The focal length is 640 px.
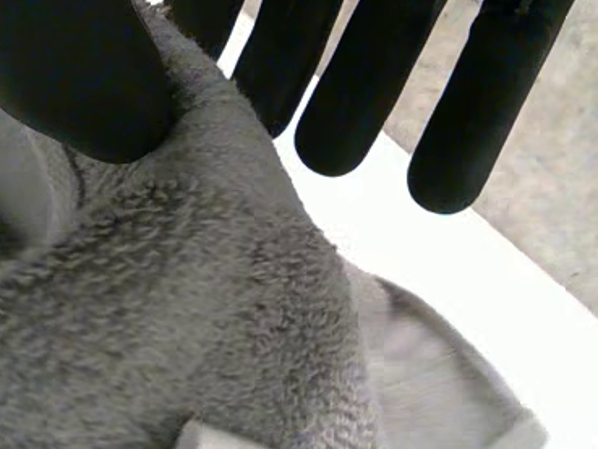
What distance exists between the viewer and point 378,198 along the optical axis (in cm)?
55.6

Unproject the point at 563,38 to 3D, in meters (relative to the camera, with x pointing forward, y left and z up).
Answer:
(0.635, -0.257, 0.183)

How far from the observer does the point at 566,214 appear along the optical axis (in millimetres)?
673

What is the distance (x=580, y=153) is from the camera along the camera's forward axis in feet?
2.145

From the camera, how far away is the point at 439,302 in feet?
1.550

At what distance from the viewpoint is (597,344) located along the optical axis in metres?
0.614

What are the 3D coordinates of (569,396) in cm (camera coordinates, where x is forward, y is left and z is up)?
(48.6, -19.6, -12.5)

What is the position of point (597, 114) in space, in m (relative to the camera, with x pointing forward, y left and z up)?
(0.639, -0.289, 0.108)

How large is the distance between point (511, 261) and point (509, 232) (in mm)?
58

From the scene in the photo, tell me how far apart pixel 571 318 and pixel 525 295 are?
0.201ft

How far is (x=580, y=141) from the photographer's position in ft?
2.137

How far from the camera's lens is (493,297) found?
545mm

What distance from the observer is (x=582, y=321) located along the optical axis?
644 mm

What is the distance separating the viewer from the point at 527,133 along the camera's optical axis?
670 millimetres
